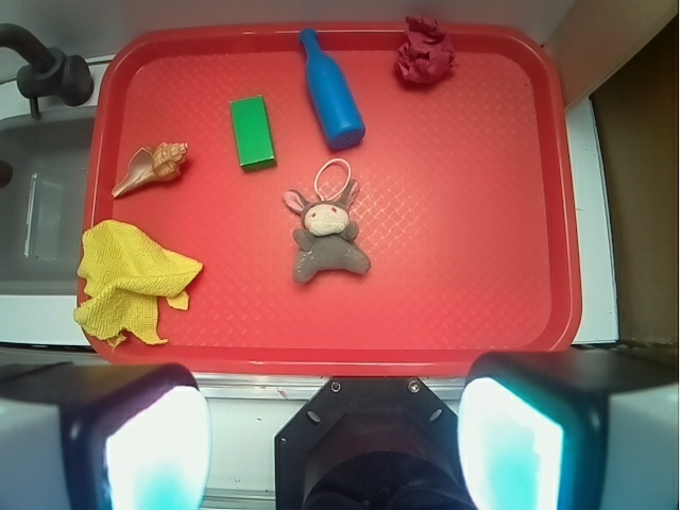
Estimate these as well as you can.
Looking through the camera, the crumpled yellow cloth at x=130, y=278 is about 27.6 cm away.
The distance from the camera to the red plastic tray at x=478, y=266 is 29.9 cm.
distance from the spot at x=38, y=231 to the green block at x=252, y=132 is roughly 23.6 cm
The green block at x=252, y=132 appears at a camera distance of 29.8 cm.
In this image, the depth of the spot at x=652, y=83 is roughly 24.7 cm.
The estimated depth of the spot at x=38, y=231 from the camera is 32.6 cm.
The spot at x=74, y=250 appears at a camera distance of 32.3 cm.
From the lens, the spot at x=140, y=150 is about 29.4 cm away.
